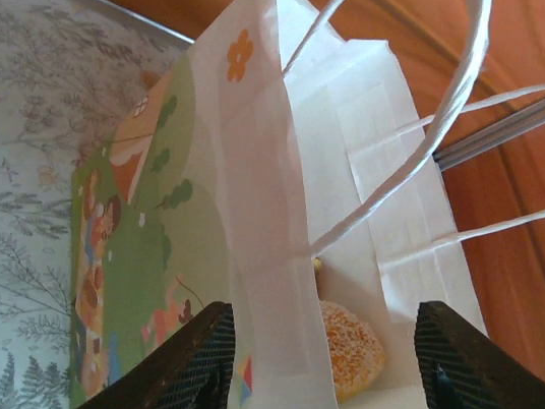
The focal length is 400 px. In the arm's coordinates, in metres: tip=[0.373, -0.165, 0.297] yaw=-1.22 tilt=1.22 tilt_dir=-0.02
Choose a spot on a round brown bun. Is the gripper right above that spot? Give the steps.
Round brown bun: pixel (356, 349)
Going straight down, the gripper lands at: (33, 407)
Error right in the picture ≈ 0.100 m
Error up in the picture ≈ 0.021 m
Picture right, in the arm's axes = (cos(yaw), sin(yaw)) = (cos(-1.22), sin(-1.22)) = (0.344, -0.939)
Picture up, in the arm's axes = (-sin(yaw), cos(yaw)) = (0.939, 0.344)
Move = error right × picture right + error up × picture up = 0.100 × (0.344, -0.939) + 0.021 × (0.939, 0.344) = (0.054, -0.087) m
Target = tip + move = (0.373, -0.165) + (0.054, -0.087) = (0.427, -0.252) m
Distance to move = √(0.054² + (-0.087)²) = 0.102 m
Lined up (within 0.02 m)? 0.102 ≥ 0.02, so no
